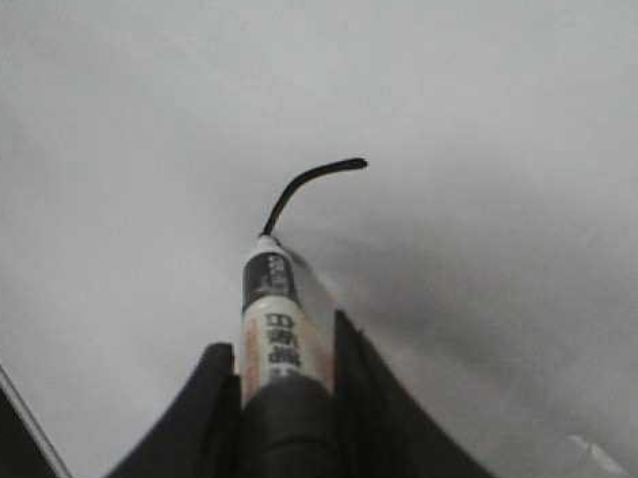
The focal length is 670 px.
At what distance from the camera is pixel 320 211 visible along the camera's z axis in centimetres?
19.1

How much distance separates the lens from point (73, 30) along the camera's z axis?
0.243 m

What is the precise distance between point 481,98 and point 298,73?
5.3 cm

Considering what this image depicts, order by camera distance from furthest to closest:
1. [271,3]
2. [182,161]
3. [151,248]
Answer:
[151,248] > [182,161] > [271,3]

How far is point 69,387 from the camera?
0.351 m

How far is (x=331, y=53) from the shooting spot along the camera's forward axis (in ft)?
0.561

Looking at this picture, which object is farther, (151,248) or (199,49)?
(151,248)

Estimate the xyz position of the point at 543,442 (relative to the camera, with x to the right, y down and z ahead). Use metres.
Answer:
(0.053, 0.048, 0.165)

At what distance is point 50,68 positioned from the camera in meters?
0.264

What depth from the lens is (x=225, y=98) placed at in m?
0.199

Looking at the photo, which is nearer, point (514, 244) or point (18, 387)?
point (514, 244)

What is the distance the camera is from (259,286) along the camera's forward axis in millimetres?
137

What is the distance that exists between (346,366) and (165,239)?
0.506 feet

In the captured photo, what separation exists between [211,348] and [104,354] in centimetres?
21.4

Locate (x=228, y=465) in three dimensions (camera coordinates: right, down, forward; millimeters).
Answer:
(-11, 27, 80)

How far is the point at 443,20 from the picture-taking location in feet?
0.489

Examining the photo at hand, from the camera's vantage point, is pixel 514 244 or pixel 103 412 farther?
pixel 103 412

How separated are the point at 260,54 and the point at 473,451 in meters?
0.121

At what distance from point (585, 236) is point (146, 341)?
188 mm

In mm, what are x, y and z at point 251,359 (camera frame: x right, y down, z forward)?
(-11, 19, 106)

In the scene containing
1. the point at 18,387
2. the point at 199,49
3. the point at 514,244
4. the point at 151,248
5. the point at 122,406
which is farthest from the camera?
the point at 18,387

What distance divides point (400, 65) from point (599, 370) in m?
0.081

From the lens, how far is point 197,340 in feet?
0.821
